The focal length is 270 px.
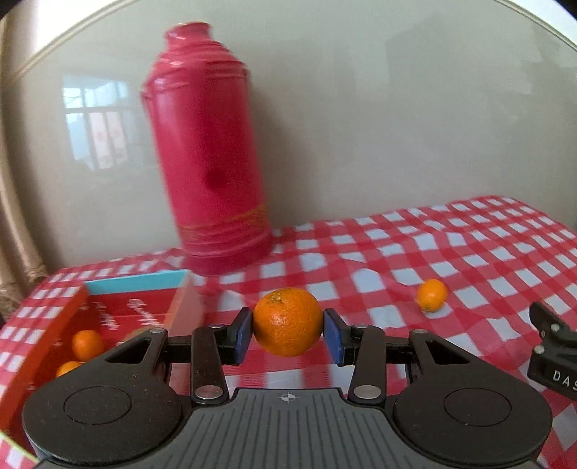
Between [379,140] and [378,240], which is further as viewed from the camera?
[379,140]

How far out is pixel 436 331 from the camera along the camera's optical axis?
0.219 m

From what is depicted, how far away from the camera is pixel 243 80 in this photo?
1.008 ft

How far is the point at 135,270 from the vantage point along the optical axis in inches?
16.19

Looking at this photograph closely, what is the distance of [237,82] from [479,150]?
20.04 inches

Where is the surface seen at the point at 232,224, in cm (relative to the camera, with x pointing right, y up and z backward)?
(-7.3, 3.3, -34.7)

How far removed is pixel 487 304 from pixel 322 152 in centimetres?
35.7

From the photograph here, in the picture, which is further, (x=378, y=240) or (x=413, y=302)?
(x=378, y=240)

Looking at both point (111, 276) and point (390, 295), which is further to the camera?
point (111, 276)

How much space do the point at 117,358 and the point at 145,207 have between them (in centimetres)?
47.5

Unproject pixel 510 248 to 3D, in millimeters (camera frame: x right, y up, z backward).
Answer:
(337, 2, -307)

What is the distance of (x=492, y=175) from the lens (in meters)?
0.477

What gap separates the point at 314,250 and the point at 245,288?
11.7 centimetres

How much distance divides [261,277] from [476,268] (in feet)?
0.939

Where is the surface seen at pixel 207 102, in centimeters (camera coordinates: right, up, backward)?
(-9.3, 16.7, -26.4)

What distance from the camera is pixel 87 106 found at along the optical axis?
372 mm

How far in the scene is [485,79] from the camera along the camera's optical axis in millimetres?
380

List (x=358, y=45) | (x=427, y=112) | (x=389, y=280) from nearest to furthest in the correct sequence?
(x=389, y=280), (x=358, y=45), (x=427, y=112)

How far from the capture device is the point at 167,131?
0.937 ft

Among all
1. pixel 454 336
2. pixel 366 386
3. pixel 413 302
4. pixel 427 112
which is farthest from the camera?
pixel 427 112

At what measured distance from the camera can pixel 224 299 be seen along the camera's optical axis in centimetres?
31.5

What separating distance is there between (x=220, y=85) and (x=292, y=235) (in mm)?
260

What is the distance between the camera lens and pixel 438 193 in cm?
49.3
